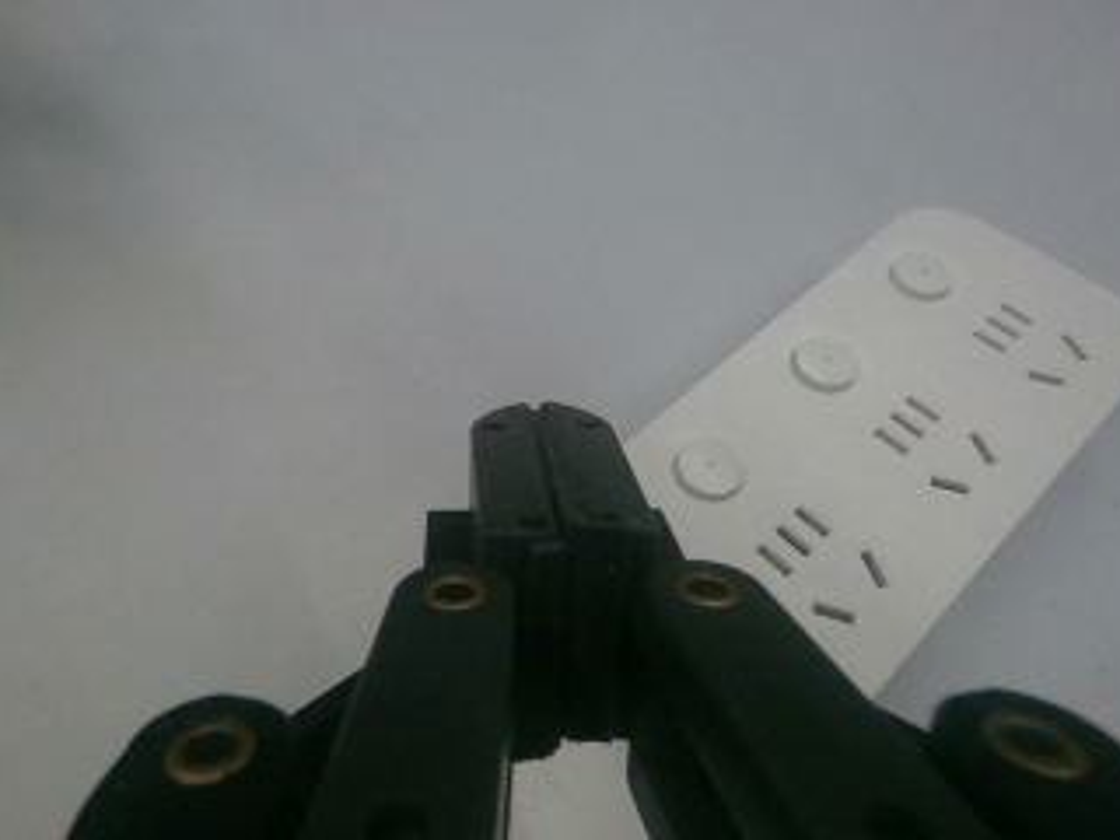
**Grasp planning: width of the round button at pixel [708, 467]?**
1.5 cm

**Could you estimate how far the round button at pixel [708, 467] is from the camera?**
Maybe 16.0 cm.

